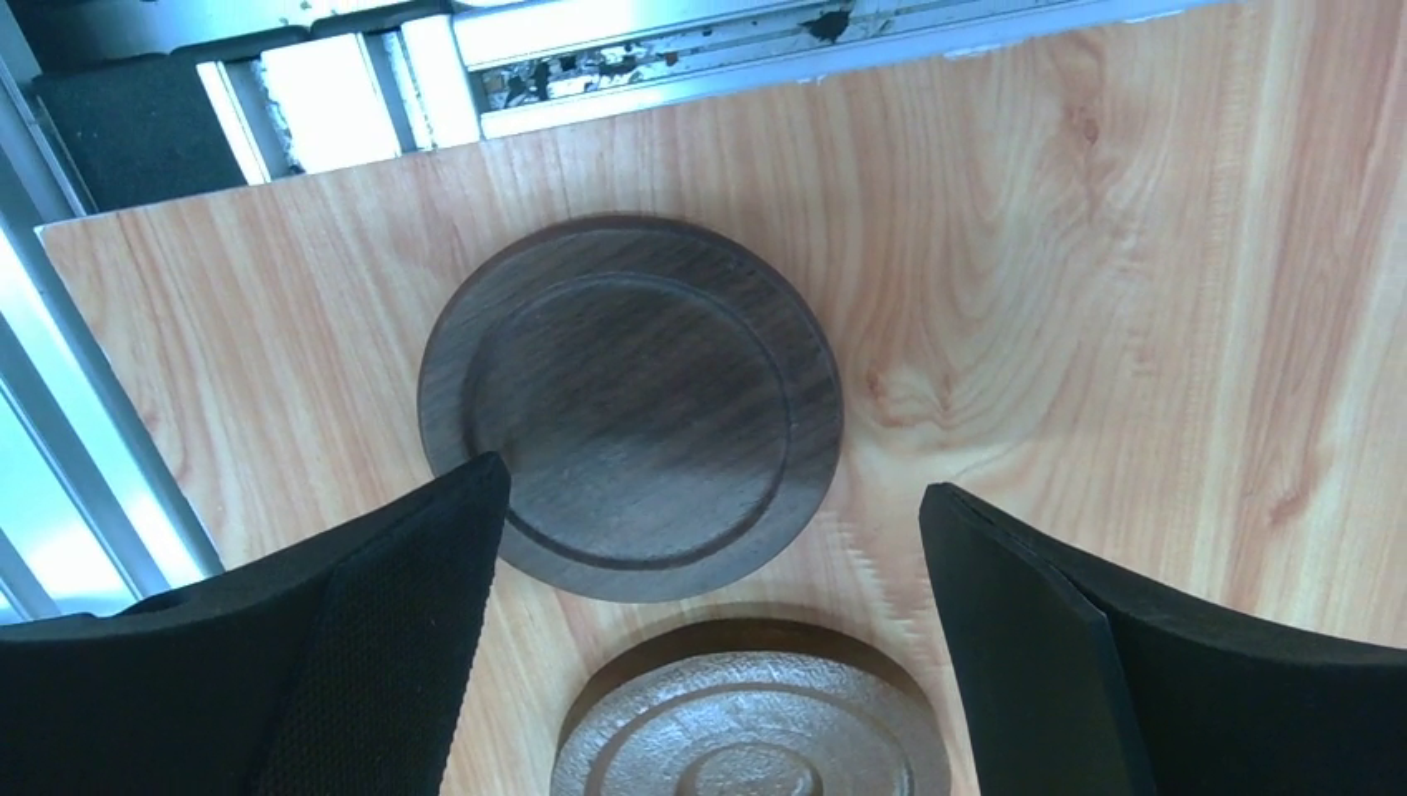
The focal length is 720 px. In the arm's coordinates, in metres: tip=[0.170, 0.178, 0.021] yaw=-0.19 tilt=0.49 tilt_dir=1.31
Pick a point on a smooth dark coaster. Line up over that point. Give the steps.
Smooth dark coaster: at (631, 403)
Spot straight below the gripper: (712, 473)
Error right in the picture ≈ -0.017 m
Error up in the picture ≈ 0.016 m
Picture right, in the arm's axes = (cos(yaw), sin(yaw)) = (cos(-0.19), sin(-0.19)) = (0.982, -0.189)
Picture up, in the arm's axes = (-sin(yaw), cos(yaw)) = (0.189, 0.982)
Move = error right × picture right + error up × picture up = -0.017 × (0.982, -0.189) + 0.016 × (0.189, 0.982) = (-0.014, 0.019) m
Goal = tip + move = (0.170, 0.178) + (-0.014, 0.019) = (0.156, 0.197) m
Length of the move = √((-0.014)² + 0.019²) = 0.024 m
Lined up before the move (within 0.02 m)? 0.024 ≥ 0.02, so no
